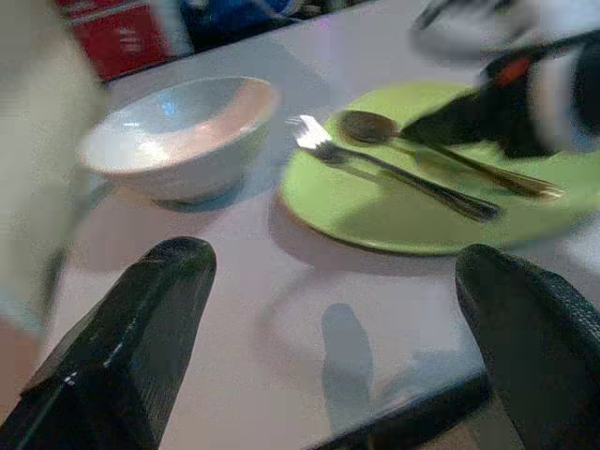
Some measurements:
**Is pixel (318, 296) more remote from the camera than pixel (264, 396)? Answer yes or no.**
Yes

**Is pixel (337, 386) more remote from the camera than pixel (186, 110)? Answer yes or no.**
No

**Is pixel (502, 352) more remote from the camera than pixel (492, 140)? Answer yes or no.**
No

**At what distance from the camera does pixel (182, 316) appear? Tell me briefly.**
The distance between the lens and pixel (182, 316) is 3.1 in.

